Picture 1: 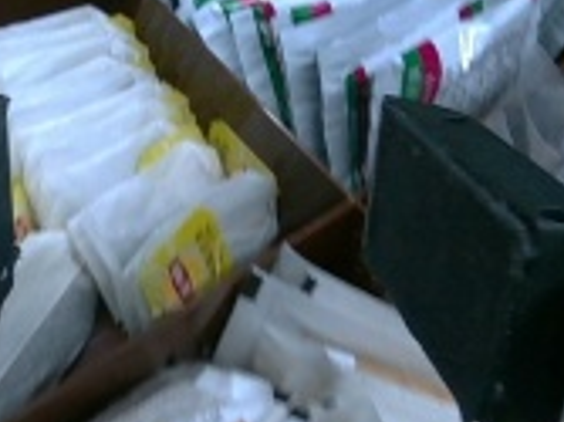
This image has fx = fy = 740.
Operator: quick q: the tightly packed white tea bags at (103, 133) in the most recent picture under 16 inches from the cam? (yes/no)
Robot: yes
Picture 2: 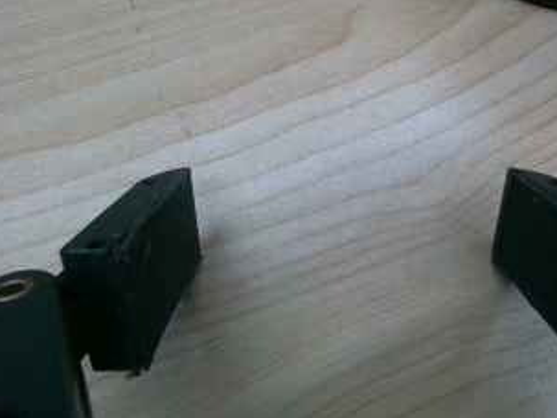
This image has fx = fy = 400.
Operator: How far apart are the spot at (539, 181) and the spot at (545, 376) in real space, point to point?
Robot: 1.8 inches
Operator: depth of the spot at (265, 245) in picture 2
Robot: 4.1 inches
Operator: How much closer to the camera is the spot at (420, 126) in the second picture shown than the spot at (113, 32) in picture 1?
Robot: 4.8 inches
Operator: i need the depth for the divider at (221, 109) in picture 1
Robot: 9.0 inches
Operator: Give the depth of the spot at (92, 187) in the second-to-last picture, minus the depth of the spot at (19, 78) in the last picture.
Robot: 2.8 inches
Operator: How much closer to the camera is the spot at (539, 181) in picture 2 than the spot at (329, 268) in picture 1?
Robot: 5.1 inches
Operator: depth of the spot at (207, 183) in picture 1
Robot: 8.6 inches
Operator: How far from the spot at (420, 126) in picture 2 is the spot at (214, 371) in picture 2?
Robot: 3.4 inches
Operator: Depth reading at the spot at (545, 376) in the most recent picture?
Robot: 3.4 inches
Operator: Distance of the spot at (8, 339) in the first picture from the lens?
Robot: 7.2 inches
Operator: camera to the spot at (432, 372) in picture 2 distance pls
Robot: 3.5 inches
